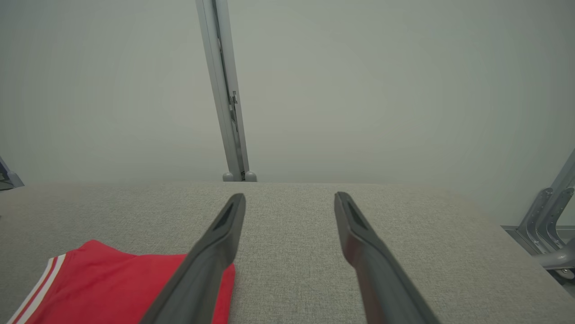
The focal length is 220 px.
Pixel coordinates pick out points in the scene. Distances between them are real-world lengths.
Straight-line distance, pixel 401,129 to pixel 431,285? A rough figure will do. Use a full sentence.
Between pixel 401,129 and pixel 431,285, the distance is 50 cm.

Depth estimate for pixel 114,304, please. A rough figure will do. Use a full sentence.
Pixel 114,304 is at a depth of 20 cm.

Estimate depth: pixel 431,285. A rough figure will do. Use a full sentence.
Pixel 431,285 has a depth from the camera of 24 cm.

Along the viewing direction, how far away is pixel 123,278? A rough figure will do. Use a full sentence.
The distance between the lens and pixel 123,278 is 23 cm.

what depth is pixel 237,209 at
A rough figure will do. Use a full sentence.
Pixel 237,209 is at a depth of 9 cm.

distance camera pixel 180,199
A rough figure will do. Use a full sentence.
Pixel 180,199 is at a depth of 41 cm.

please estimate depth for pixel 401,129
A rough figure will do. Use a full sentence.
From the lens, pixel 401,129 is about 63 cm away.

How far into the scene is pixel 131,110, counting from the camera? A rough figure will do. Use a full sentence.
Measured from the camera, pixel 131,110 is 69 cm away.

